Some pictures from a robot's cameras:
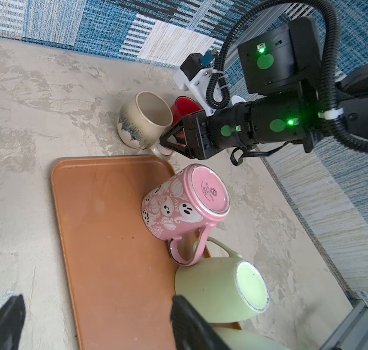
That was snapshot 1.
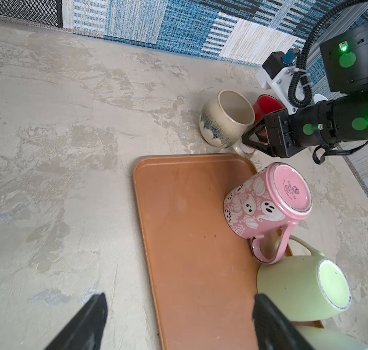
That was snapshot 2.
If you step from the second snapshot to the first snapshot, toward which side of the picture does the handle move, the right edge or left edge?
left edge
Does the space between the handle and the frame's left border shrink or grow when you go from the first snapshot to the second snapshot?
grow
